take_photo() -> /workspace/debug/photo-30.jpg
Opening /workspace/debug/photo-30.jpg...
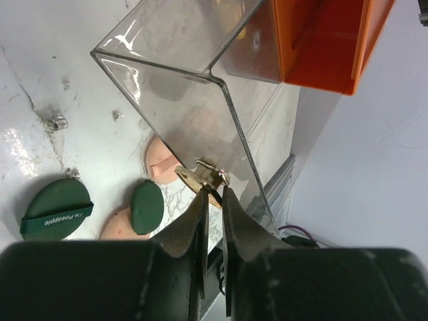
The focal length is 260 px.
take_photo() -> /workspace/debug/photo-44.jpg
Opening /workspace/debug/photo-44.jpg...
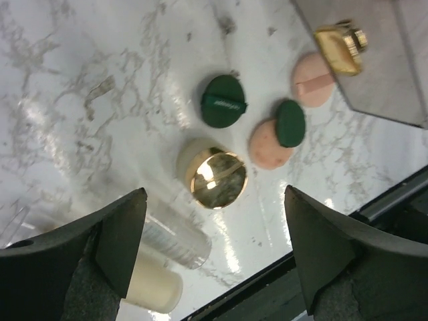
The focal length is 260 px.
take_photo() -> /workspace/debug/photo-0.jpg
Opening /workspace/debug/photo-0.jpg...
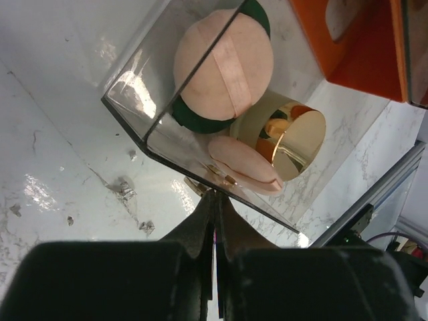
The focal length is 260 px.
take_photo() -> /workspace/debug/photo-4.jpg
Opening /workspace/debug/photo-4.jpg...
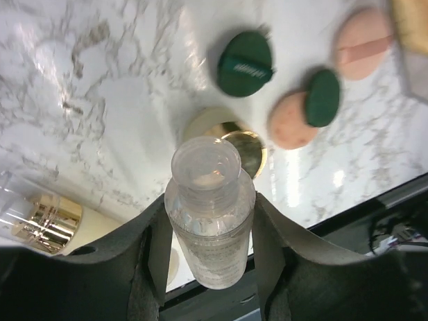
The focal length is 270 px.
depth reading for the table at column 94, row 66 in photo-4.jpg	18.1 cm
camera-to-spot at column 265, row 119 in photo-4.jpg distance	25.3 cm
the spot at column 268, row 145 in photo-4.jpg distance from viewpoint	27.1 cm
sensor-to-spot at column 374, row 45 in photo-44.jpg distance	15.2 cm
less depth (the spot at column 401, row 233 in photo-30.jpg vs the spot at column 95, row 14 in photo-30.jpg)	The spot at column 95, row 14 in photo-30.jpg
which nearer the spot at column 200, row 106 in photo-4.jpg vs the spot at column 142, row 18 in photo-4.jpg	The spot at column 142, row 18 in photo-4.jpg
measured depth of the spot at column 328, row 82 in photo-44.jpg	29.7 cm
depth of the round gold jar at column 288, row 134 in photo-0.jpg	16.8 cm
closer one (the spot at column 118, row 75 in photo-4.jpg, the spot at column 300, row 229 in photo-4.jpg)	The spot at column 300, row 229 in photo-4.jpg
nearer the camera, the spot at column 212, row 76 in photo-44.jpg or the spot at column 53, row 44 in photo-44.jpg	The spot at column 53, row 44 in photo-44.jpg
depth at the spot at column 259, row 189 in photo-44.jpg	32.2 cm
